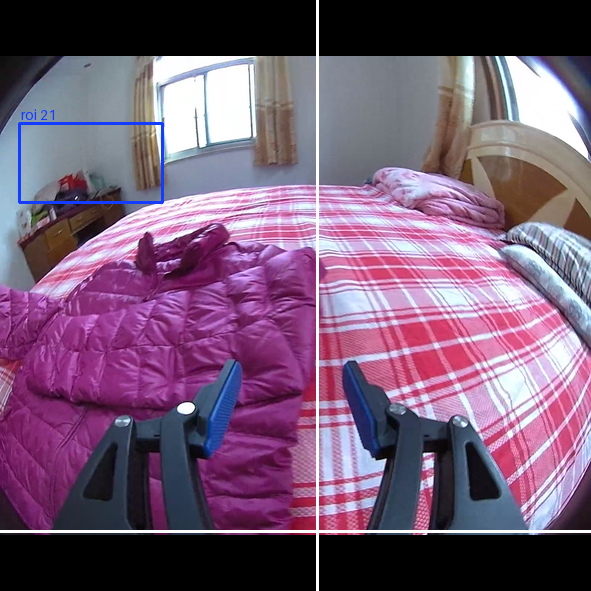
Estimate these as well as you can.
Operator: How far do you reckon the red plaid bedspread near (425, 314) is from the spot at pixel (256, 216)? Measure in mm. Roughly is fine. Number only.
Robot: 503
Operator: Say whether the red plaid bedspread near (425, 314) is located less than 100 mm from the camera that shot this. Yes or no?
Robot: No
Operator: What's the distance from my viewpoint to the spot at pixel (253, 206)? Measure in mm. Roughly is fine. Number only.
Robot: 706
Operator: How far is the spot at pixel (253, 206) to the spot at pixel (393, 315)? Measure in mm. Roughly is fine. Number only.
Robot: 630
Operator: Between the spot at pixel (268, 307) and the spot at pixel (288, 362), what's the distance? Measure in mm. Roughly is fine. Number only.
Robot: 64
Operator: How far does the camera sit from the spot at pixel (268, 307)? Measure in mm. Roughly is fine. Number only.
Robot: 211
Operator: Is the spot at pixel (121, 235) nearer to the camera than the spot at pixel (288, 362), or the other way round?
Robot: spot at pixel (288, 362)
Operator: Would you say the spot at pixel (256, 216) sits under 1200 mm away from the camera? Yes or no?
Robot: Yes
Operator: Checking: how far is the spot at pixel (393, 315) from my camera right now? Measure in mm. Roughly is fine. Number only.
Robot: 242
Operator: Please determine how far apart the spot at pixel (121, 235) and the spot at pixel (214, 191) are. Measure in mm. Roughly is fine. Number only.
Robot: 1513
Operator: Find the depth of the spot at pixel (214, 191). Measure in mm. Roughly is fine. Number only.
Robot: 1877
